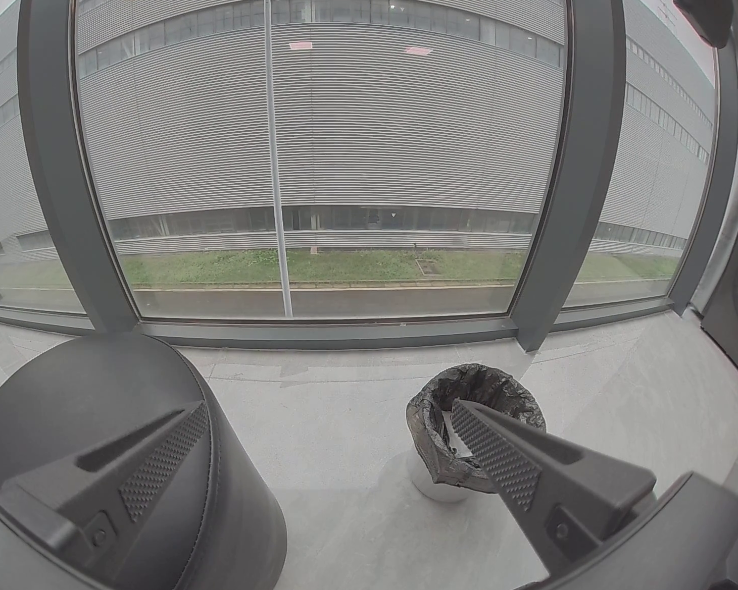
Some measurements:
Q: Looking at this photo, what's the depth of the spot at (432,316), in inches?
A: 36.3 inches
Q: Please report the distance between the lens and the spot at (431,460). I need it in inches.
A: 15.2 inches
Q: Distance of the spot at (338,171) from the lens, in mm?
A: 617 millimetres
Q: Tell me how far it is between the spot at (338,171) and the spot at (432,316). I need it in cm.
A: 57.3 centimetres
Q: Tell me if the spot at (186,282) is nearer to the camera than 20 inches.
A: No
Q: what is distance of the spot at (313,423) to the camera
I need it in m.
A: 0.620 metres
